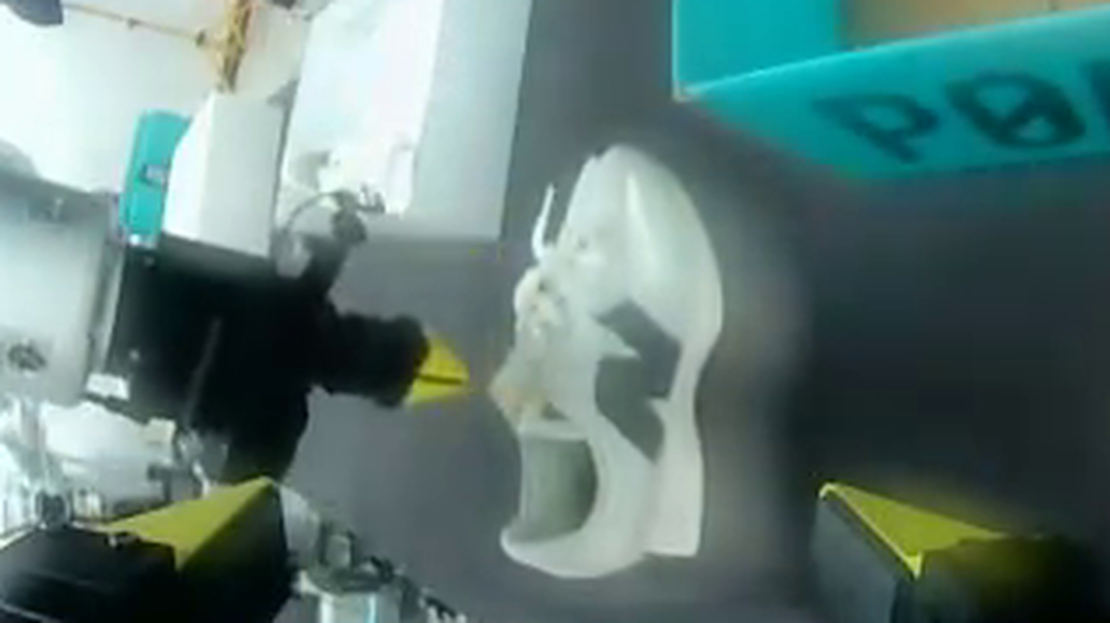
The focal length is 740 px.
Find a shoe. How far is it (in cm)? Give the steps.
Position in the image: (618, 309)
Opposite edges: (586, 574), (626, 149)
Apparent span = √((626 - 586)² + (574 - 149)²) = 427 px
Physical span ≈ 27.9 cm
Depth = focal length · physical span / apparent span = 740 · 27.9 / 427 = 48.4 cm
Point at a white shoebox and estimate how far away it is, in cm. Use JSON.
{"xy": [428, 99], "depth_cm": 62.8}
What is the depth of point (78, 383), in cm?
25.0
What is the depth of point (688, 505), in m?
0.46
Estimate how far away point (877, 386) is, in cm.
37.6
